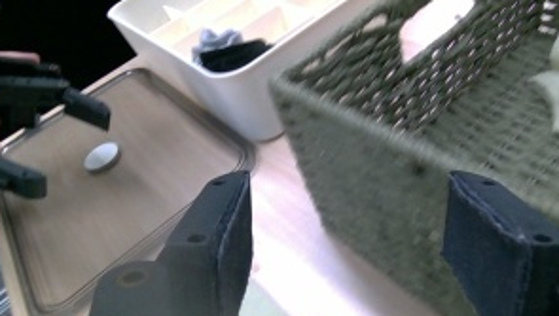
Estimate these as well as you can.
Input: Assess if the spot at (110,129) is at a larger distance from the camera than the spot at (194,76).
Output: yes
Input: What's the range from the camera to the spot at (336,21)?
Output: 33.0 centimeters
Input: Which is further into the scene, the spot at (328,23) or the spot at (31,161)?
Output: the spot at (31,161)
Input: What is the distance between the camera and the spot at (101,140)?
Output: 44.5 centimeters
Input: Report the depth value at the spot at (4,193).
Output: 43.4 centimeters
